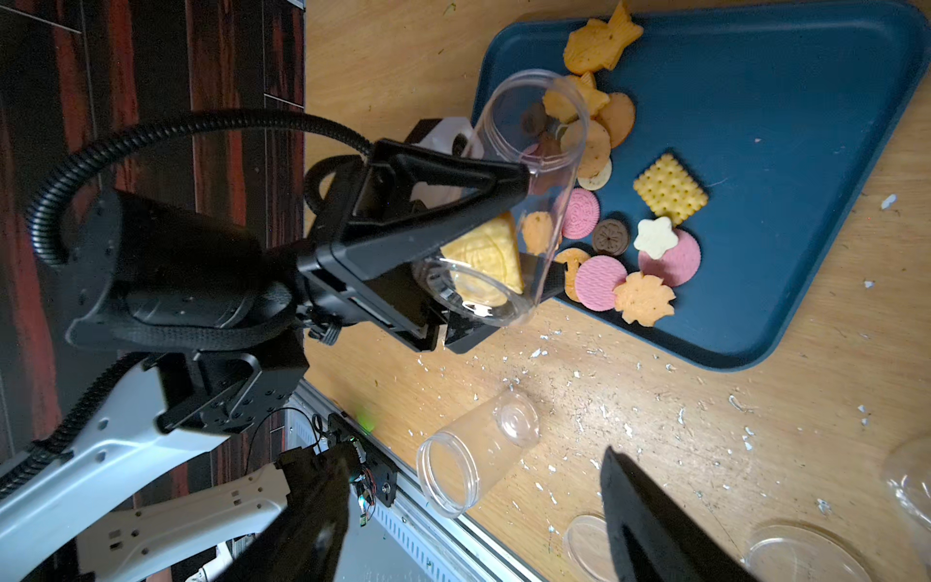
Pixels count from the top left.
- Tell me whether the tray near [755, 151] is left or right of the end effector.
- Right.
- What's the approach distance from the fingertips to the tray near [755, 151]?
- About 0.174 m.
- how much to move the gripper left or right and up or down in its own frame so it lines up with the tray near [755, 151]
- Right: 0.190 m / up: 0.067 m.
